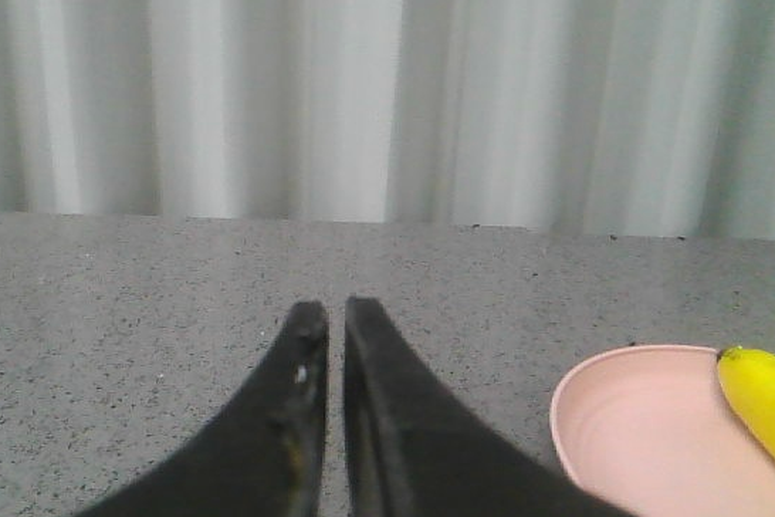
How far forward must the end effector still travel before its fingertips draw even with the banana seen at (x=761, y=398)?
8.2 inches
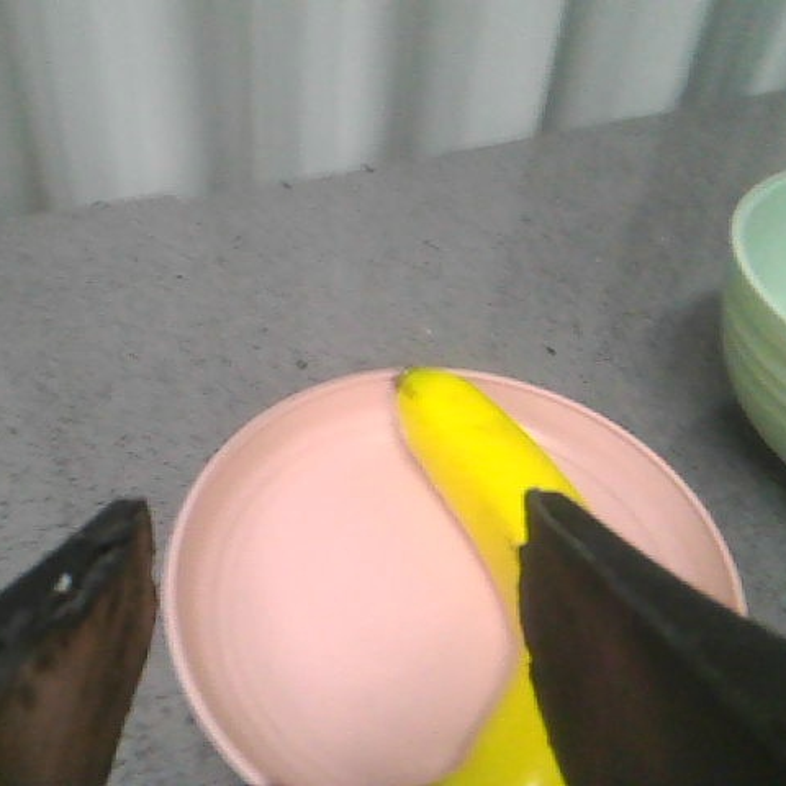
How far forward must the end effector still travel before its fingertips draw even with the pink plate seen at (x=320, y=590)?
6.2 inches
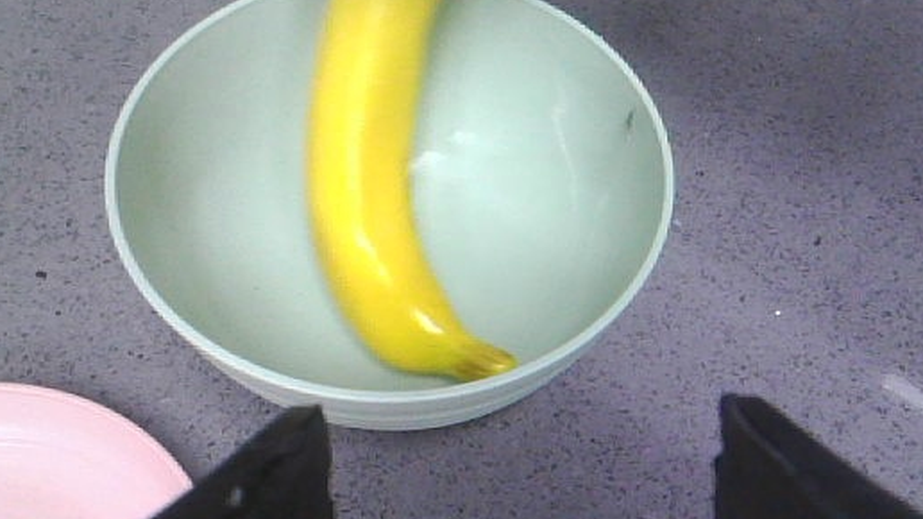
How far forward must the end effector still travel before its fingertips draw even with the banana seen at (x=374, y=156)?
8.9 inches
